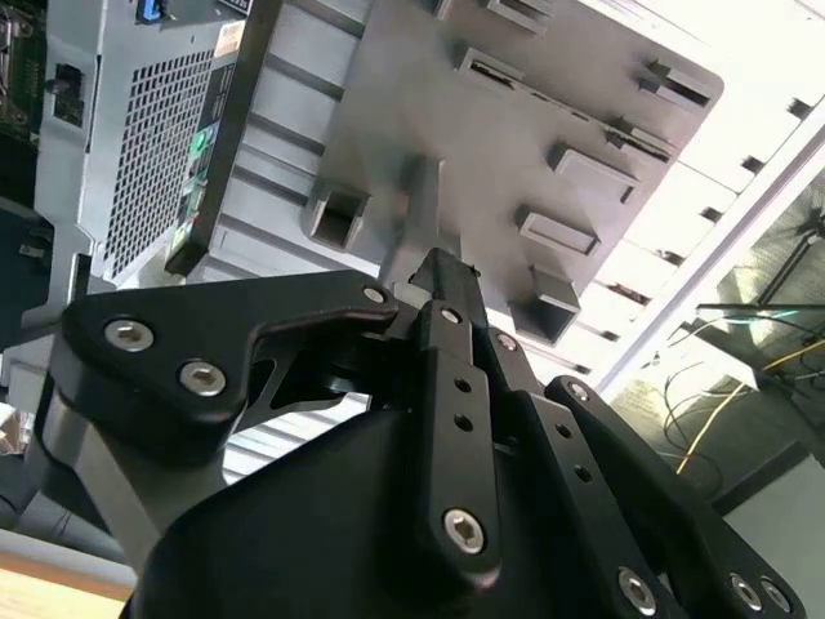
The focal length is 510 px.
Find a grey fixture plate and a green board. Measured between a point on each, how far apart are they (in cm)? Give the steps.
Grey fixture plate: pixel (407, 106), depth ≈ 32.6 cm
Green board: pixel (21, 103), depth ≈ 32.0 cm
Gap across the image ≈ 24.5 cm
Depth gap = 32.6 − 32.0 = 0.6 cm
Total distance = √(gap across the image² + depth gap²) = √(24.5² + 0.6²) = 24.5 cm
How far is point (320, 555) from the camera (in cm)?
6.1
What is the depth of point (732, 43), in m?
0.305
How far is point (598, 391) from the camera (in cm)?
45.4
